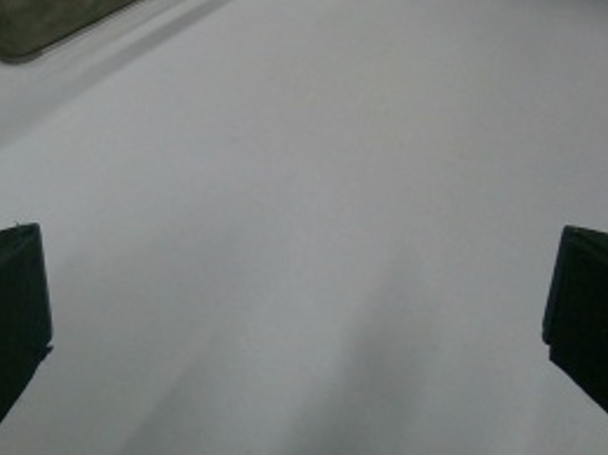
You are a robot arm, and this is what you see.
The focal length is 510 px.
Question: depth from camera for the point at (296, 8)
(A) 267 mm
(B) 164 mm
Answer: (A) 267 mm

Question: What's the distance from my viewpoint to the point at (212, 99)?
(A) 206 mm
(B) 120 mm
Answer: (A) 206 mm

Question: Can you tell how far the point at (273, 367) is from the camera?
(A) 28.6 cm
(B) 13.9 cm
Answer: (B) 13.9 cm

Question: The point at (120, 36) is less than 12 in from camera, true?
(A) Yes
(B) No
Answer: (A) Yes

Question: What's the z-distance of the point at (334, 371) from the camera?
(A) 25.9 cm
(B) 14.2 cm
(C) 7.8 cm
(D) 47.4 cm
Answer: (B) 14.2 cm

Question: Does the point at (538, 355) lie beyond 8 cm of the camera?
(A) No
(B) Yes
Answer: (B) Yes

